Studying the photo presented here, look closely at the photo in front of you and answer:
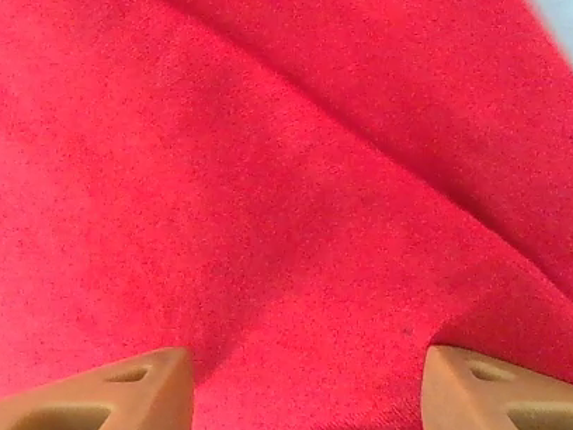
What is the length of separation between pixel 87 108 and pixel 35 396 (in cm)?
4.4

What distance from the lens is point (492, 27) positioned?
7.0 cm

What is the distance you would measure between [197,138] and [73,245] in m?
0.034

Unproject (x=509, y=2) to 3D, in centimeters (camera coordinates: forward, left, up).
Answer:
(6.8, -2.9, 2.7)

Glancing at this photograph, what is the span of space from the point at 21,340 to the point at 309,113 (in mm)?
78

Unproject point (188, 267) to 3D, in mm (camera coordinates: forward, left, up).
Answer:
(96, 17, -9)

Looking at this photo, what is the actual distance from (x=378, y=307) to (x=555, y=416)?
0.096ft

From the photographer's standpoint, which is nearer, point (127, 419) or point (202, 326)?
point (127, 419)

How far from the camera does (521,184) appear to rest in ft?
0.252

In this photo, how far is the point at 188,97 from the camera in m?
0.085

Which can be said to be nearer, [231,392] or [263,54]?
[263,54]

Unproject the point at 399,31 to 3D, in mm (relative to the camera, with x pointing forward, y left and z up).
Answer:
(73, -15, 25)

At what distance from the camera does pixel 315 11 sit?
76 millimetres

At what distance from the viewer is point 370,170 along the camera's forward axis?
0.083m

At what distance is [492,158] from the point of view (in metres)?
0.076

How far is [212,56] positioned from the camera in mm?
81

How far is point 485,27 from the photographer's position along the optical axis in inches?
2.77

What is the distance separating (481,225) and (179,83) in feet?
0.164

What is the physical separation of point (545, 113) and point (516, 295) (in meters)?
0.027

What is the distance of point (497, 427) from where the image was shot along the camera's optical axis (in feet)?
0.220

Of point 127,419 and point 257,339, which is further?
point 257,339
